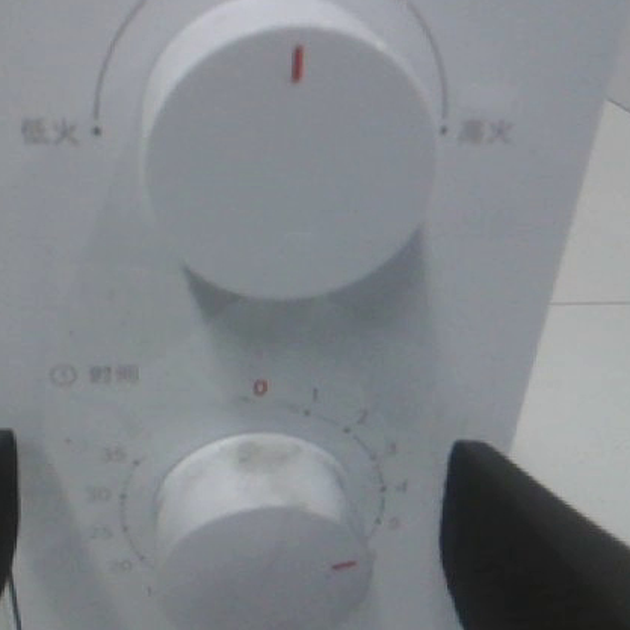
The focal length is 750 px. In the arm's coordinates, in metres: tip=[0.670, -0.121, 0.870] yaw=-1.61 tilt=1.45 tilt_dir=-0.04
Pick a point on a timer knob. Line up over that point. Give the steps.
Timer knob: pixel (263, 553)
Going straight down, the gripper lands at: (239, 487)
Gap right in the image ≈ 0.004 m
Gap up in the image ≈ -0.002 m
Image right, in the arm's axes = (cos(yaw), sin(yaw)) = (cos(-1.61), sin(-1.61)) = (-0.039, -0.999)
Image up, in the arm's axes = (-sin(yaw), cos(yaw)) = (0.999, -0.039)
Move = gap right × image right + gap up × image up = 0.004 × (-0.039, -0.999) + (-0.002) × (0.999, -0.039) = (-0.002, -0.004) m
Goal = tip + move = (0.670, -0.121) + (-0.002, -0.004) = (0.668, -0.125) m
Distance to move = √((-0.002)² + (-0.004)²) = 0.004 m
Lined up to begin with (within 0.02 m)? 0.004 < 0.02, so yes
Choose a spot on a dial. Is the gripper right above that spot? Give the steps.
Dial: pixel (290, 130)
Going straight down, the gripper lands at: (239, 487)
Gap right in the image ≈ 0.003 m
Gap up in the image ≈ -0.003 m
Image right, in the arm's axes = (cos(yaw), sin(yaw)) = (cos(-1.61), sin(-1.61)) = (-0.039, -0.999)
Image up, in the arm's axes = (-sin(yaw), cos(yaw)) = (0.999, -0.039)
Move = gap right × image right + gap up × image up = 0.003 × (-0.039, -0.999) + (-0.003) × (0.999, -0.039) = (-0.003, -0.003) m
Goal = tip + move = (0.670, -0.121) + (-0.003, -0.003) = (0.667, -0.124) m
Distance to move = √((-0.003)² + (-0.003)²) = 0.004 m
Lined up (within 0.02 m)? 0.004 < 0.02, so yes
